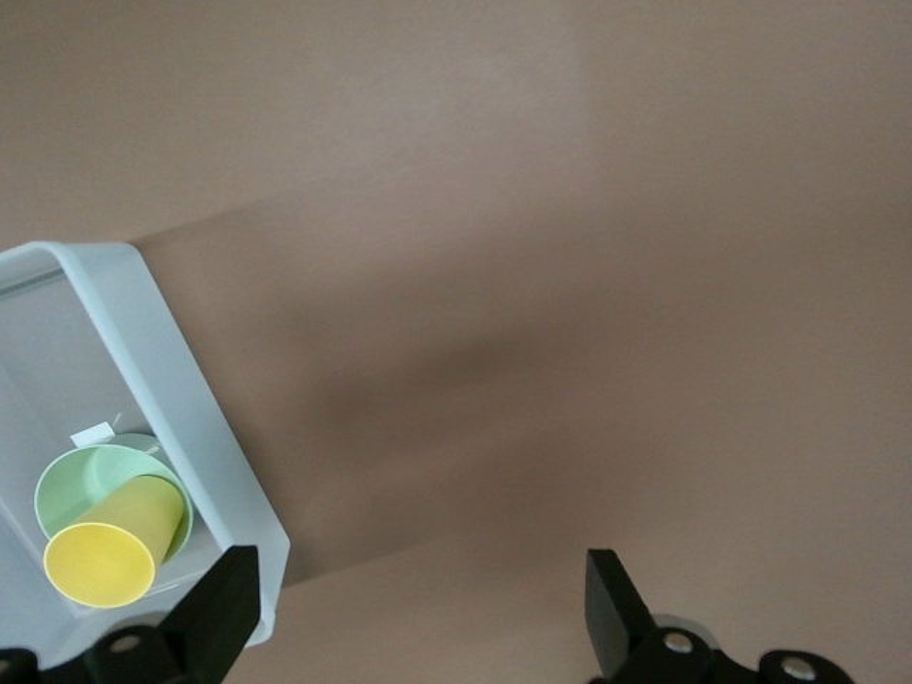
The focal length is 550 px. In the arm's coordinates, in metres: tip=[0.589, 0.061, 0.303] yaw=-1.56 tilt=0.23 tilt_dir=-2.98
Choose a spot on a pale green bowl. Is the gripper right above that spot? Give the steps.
Pale green bowl: pixel (57, 492)
Going straight down, the gripper lands at: (433, 308)
Error right in the image: about -0.308 m
Error up in the image: about -0.133 m
Image right, in the arm's axes = (cos(yaw), sin(yaw)) = (cos(-1.56), sin(-1.56)) = (0.011, -1.000)
Image up, in the arm's axes = (-sin(yaw), cos(yaw)) = (1.000, 0.011)
Move = error right * image right + error up * image up = -0.308 * (0.011, -1.000) + (-0.133) * (1.000, 0.011) = (-0.136, 0.307) m
Target = tip + move = (0.589, 0.061) + (-0.136, 0.307) = (0.453, 0.368) m
Distance to move = sqrt((-0.136)^2 + 0.307^2) = 0.336 m
Lined up (within 0.02 m)? 0.336 >= 0.02, so no
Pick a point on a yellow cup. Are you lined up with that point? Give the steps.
Yellow cup: pixel (107, 549)
Going straight down, the gripper lands at: (433, 308)
Error right in the image: about -0.225 m
Error up in the image: about -0.132 m
Image right, in the arm's axes = (cos(yaw), sin(yaw)) = (cos(-1.56), sin(-1.56)) = (0.011, -1.000)
Image up, in the arm's axes = (-sin(yaw), cos(yaw)) = (1.000, 0.011)
Move = error right * image right + error up * image up = -0.225 * (0.011, -1.000) + (-0.132) * (1.000, 0.011) = (-0.134, 0.224) m
Target = tip + move = (0.589, 0.061) + (-0.134, 0.224) = (0.455, 0.285) m
Distance to move = sqrt((-0.134)^2 + 0.224^2) = 0.261 m
Lined up (within 0.02 m)? 0.261 >= 0.02, so no
